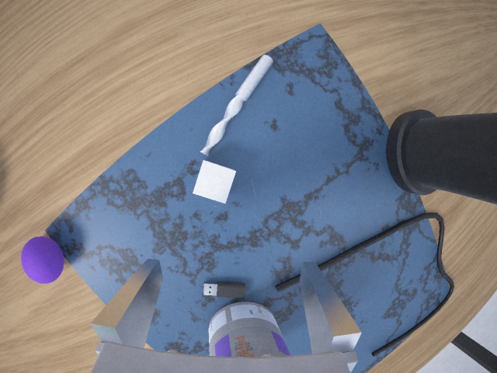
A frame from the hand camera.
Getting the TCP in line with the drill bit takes 0.1 inches to the right and 3.6 inches up.
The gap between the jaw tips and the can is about 2.7 inches.
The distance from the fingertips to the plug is 3.1 inches.
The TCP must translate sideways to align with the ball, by 6.2 inches to the left.
